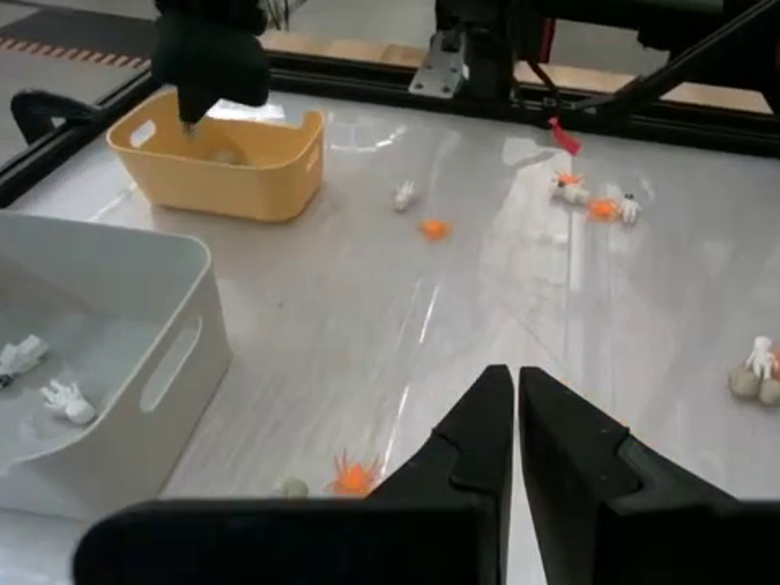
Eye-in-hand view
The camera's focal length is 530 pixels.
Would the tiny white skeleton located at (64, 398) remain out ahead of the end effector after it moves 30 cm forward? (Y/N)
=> N
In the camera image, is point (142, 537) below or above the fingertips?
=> Point (142, 537) appears below the fingertips in the camera image.
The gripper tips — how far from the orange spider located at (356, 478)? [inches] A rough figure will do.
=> Something like 8 in.
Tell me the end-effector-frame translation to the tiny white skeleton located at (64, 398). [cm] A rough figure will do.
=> Shift 24 cm to the left, 10 cm down and 16 cm forward.
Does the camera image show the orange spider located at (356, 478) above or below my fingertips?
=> In the camera image, the orange spider located at (356, 478) is below the fingertips.
